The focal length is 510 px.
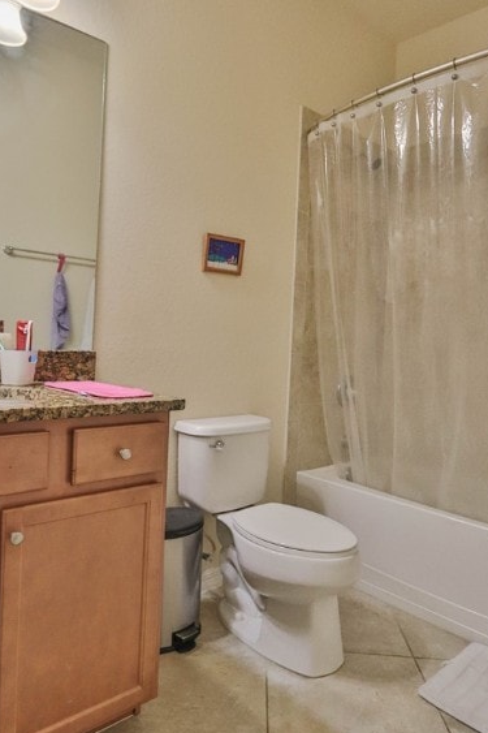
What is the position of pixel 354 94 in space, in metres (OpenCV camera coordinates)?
(0.56, -1.37, 2.52)

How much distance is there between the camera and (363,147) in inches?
84.2

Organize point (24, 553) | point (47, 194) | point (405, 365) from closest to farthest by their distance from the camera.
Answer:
1. point (24, 553)
2. point (47, 194)
3. point (405, 365)

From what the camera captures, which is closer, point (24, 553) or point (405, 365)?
point (24, 553)

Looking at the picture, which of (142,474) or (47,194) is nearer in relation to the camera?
(142,474)

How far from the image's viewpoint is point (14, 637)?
41.5 inches

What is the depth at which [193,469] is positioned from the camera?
1871 millimetres

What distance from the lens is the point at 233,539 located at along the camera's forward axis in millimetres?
1765

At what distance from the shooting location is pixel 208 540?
6.87 feet

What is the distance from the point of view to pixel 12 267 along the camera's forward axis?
149 centimetres

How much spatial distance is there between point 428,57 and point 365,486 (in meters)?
2.20

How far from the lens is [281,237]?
7.42ft

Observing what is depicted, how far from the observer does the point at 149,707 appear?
1442 mm

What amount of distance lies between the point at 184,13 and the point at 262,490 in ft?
6.00

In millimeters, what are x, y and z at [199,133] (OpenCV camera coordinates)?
(-172, -900, 1901)

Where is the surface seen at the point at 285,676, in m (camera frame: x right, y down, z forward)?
(0.12, 0.94, 1.63)

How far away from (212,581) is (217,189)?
157cm

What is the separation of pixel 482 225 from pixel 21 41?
1651mm

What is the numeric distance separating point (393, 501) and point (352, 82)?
6.55 feet

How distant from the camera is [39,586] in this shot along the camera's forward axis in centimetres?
109

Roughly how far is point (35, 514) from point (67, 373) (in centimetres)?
63

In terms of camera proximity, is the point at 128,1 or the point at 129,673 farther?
the point at 128,1

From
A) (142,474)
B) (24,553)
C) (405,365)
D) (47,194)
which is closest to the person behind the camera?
(24,553)
